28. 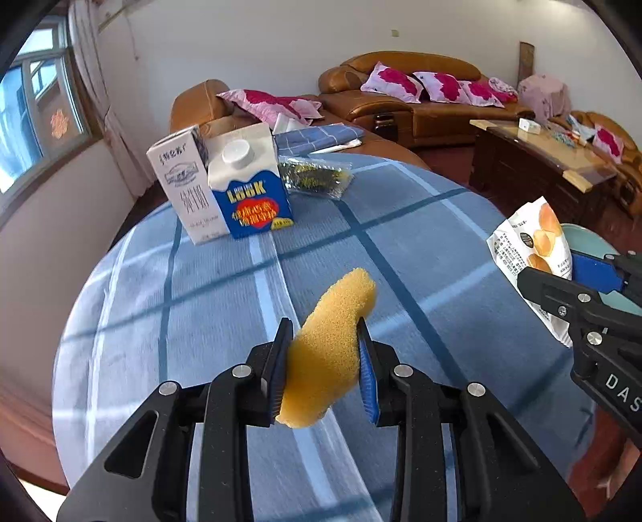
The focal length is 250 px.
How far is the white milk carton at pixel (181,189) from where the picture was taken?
8.7in
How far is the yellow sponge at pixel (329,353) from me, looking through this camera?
3.7in
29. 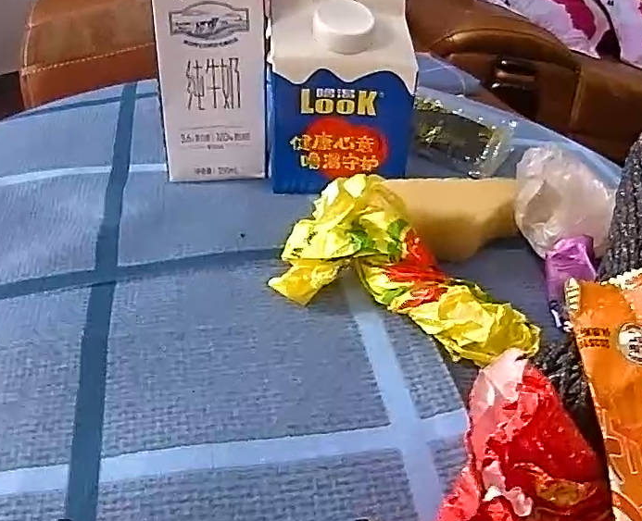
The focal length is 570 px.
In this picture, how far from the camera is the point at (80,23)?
36.7in
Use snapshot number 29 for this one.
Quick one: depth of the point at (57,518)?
5.5in
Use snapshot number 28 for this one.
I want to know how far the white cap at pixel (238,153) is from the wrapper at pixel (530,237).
9.3in
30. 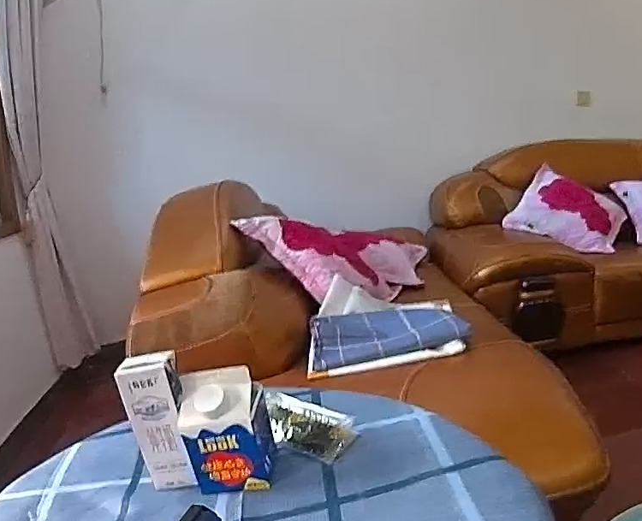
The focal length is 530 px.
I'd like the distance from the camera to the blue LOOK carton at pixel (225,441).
17.7in
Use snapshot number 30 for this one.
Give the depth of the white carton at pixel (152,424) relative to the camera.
18.3in
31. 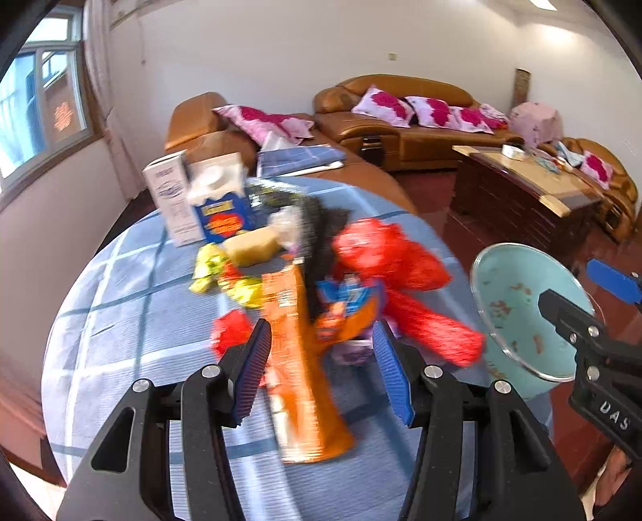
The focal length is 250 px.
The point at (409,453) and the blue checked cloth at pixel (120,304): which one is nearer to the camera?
the point at (409,453)
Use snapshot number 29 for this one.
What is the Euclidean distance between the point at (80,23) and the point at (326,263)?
36.9in
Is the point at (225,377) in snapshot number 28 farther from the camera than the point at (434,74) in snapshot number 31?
nope
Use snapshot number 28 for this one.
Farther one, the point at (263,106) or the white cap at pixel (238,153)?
the point at (263,106)
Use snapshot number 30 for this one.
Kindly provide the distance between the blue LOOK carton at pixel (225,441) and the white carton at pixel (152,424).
3.0in
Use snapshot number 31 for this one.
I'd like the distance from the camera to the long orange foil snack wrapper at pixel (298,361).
5.6in
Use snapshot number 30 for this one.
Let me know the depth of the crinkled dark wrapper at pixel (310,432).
20.1in
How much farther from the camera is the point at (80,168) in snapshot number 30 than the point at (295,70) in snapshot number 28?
30.9in
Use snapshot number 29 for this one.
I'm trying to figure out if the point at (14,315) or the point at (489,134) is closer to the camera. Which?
the point at (14,315)
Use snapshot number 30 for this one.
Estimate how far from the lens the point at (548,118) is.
103.8in
